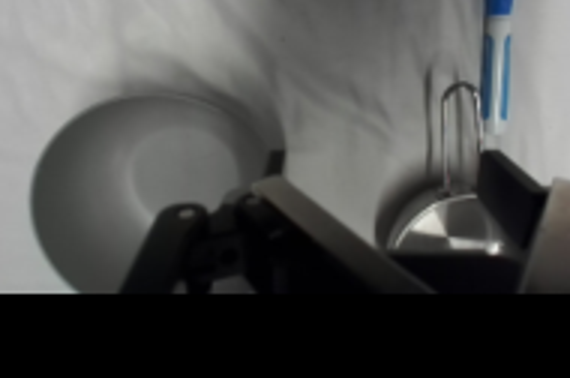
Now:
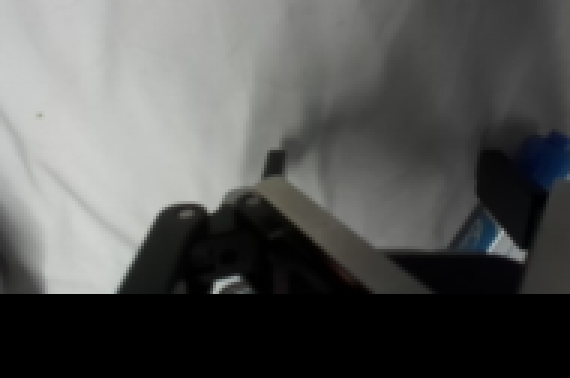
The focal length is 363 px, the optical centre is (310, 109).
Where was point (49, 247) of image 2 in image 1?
[288, 131]
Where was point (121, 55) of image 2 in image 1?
out of view
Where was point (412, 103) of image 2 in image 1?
out of view
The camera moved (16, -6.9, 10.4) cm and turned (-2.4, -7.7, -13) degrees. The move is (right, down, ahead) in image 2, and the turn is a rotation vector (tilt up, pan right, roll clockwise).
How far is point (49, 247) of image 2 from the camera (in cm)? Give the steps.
Match in image 1: (288, 131)
Lens distortion: small
Without the rotation = (288, 131) rotated by (2.4, 7.7, 13) degrees = (334, 116)
Parallax in x = 334 - 49 = 285 px
Pixels from centre = 334 - 310 = 24 px
Depth = (focal length * move right - pixels from centre * move ahead) / parallax = (363 * 16 - 24 * 10.4) / 285 = (5808 - 249.6) / 285 = 5558.4 / 285 = 19.5 cm
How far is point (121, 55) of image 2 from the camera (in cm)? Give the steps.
Match in image 1: out of view, so can't triangulate
Estimated depth: about 16.2 cm
